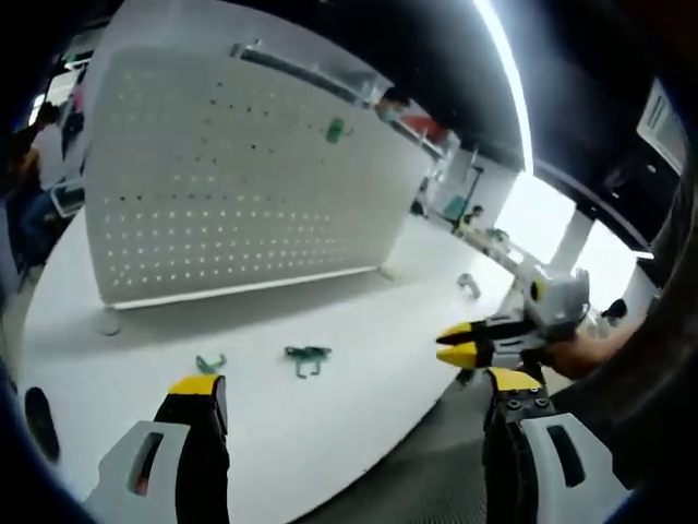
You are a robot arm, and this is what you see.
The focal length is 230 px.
(1) Which is farther from the spot the photo was taken from, the surface at (201, 152) or the surface at (262, 270)? Use a full sentence.
Solution: Looking at the surface at (201, 152) and the surface at (262, 270), the one further back is the surface at (262, 270).
(2) Is the surface at (452, 336) nearer to the camera than the surface at (388, 377), or the other way round? Use a full sentence.
Solution: Of the surface at (388, 377) and the surface at (452, 336), the shallower in depth is the surface at (452, 336).
(3) Out of the surface at (247, 253) and the surface at (497, 353), which is closer in? Use a full sentence.
Solution: Out of the surface at (247, 253) and the surface at (497, 353), closest to the camera is the surface at (497, 353).
(4) What's the distance to the surface at (297, 180) from the camera position? Use a full sentence.
Solution: In camera coordinates, the surface at (297, 180) has a depth of 356 mm.
(5) Taking depth into account, what's the distance between the surface at (297, 180) and the surface at (262, 270)? Use a full sentence.
Solution: The actual distance between the surface at (297, 180) and the surface at (262, 270) is close to 176 mm.
